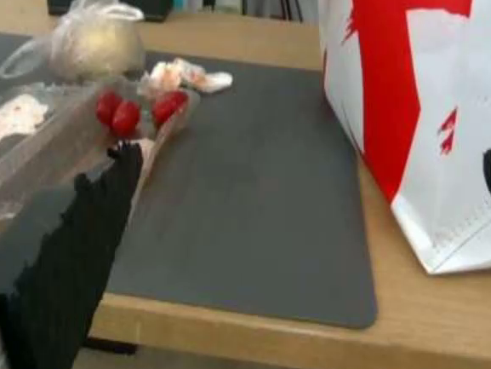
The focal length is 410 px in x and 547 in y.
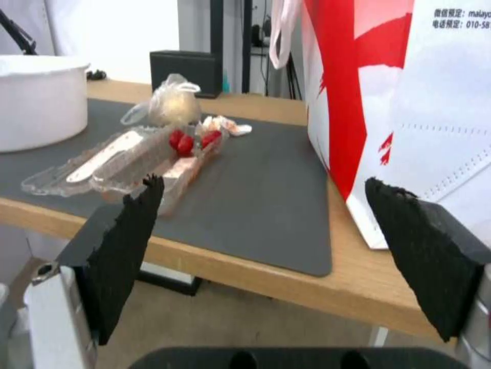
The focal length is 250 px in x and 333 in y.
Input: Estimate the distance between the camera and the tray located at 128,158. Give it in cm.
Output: 32.2 centimetres
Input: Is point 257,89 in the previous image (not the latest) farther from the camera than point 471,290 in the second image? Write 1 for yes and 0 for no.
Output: 1
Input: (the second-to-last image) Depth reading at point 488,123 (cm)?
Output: 24.5 centimetres
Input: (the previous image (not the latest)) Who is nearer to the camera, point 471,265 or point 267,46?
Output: point 471,265
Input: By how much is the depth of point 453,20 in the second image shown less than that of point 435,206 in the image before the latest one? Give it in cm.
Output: 7.6 centimetres
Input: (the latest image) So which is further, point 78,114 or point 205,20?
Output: point 205,20
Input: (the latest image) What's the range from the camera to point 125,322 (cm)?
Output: 113.8 centimetres
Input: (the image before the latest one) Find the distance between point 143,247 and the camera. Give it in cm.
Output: 29.3 centimetres
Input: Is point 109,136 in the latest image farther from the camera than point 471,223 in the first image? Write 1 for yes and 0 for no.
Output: 1
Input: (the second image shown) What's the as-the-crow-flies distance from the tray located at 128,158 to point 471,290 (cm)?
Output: 33.5 centimetres
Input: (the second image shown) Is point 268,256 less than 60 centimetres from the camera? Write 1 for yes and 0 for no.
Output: 1
